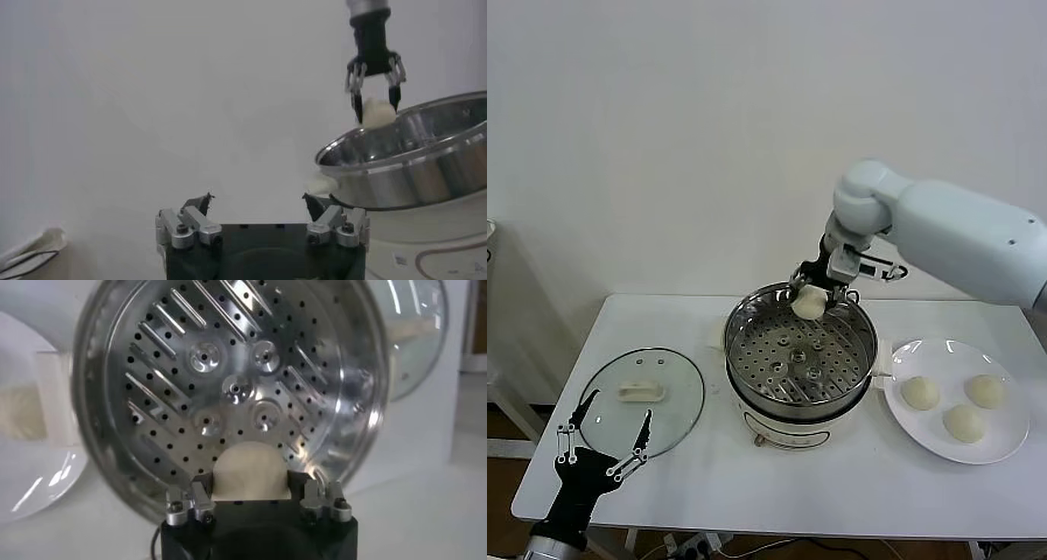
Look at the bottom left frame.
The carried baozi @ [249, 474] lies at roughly 23 centimetres from the camera.
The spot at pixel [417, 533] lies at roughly 46 centimetres from the camera.
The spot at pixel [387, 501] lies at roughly 55 centimetres from the camera.
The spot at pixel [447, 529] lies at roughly 45 centimetres from the camera.
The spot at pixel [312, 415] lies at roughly 32 centimetres from the camera.
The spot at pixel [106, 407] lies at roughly 26 centimetres from the camera.
